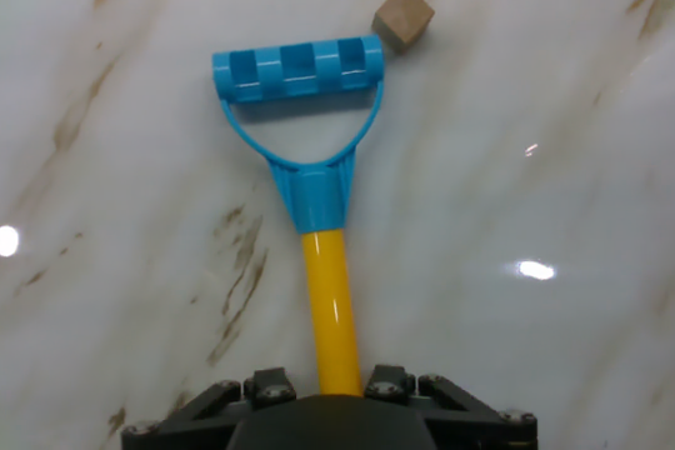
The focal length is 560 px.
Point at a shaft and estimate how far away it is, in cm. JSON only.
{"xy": [333, 306], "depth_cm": 24.4}
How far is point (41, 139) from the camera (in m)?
0.264
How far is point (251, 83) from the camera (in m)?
0.248
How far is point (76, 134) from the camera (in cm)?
26.4
